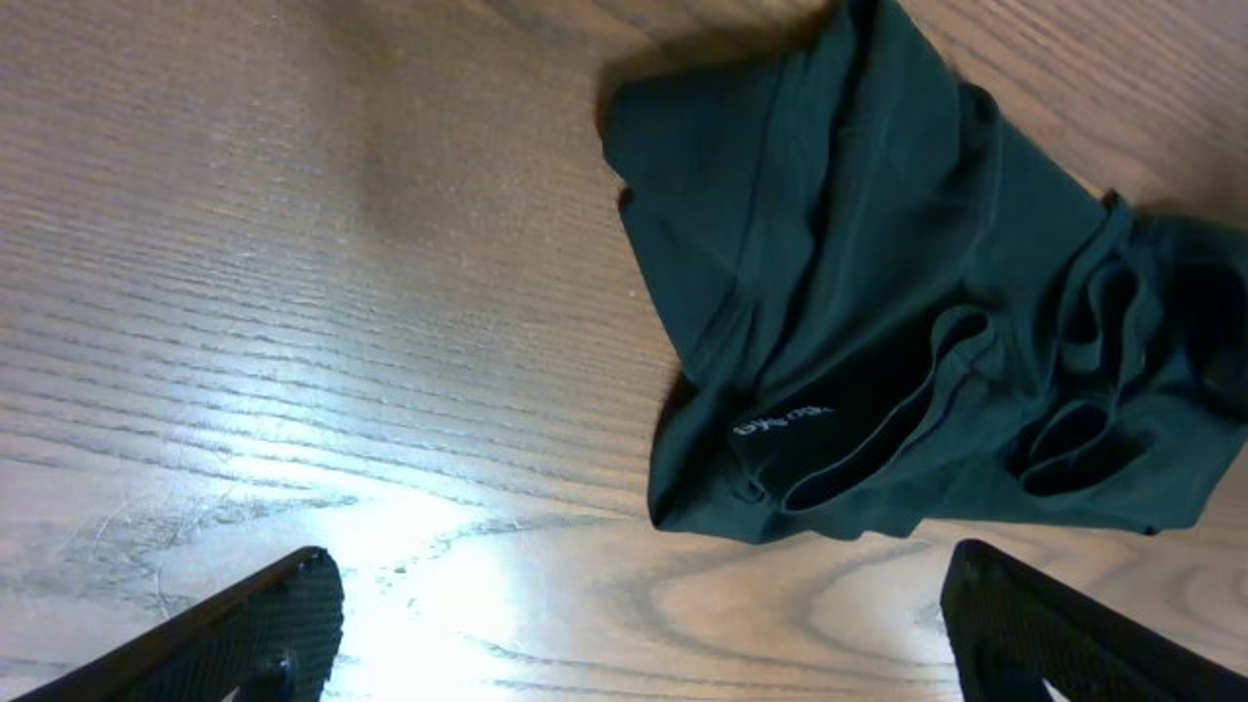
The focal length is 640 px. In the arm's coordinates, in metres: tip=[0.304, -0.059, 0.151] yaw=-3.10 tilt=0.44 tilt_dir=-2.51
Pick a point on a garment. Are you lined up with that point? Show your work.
Garment: at (956, 332)
Spot straight below the gripper: (472, 351)
Error right in the image ≈ 0.222 m
Error up in the image ≈ -0.001 m
Image right, in the arm's axes = (cos(yaw), sin(yaw)) = (cos(-3.10), sin(-3.10)) = (-0.999, -0.042)
Image up, in the arm's axes = (-sin(yaw), cos(yaw)) = (0.042, -0.999)
Move = error right · image right + error up · image up = 0.222 · (-0.999, -0.042) + (-0.001) · (0.042, -0.999) = (-0.222, -0.008) m
Target = tip + move = (0.304, -0.059) + (-0.222, -0.008) = (0.082, -0.067) m
Length of the move = √((-0.222)² + (-0.008)²) = 0.222 m
Lined up (within 0.02 m)? 0.222 ≥ 0.02, so no
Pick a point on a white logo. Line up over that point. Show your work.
White logo: at (761, 426)
Spot straight below the gripper: (472, 351)
Error right in the image ≈ 0.125 m
Error up in the image ≈ -0.041 m
Image right, in the arm's axes = (cos(yaw), sin(yaw)) = (cos(-3.10), sin(-3.10)) = (-0.999, -0.042)
Image up, in the arm's axes = (-sin(yaw), cos(yaw)) = (0.042, -0.999)
Move = error right · image right + error up · image up = 0.125 · (-0.999, -0.042) + (-0.041) · (0.042, -0.999) = (-0.127, 0.036) m
Target = tip + move = (0.304, -0.059) + (-0.127, 0.036) = (0.177, -0.023) m
Length of the move = √((-0.127)² + 0.036²) = 0.132 m
Lined up already (within 0.02 m)? 0.132 ≥ 0.02, so no
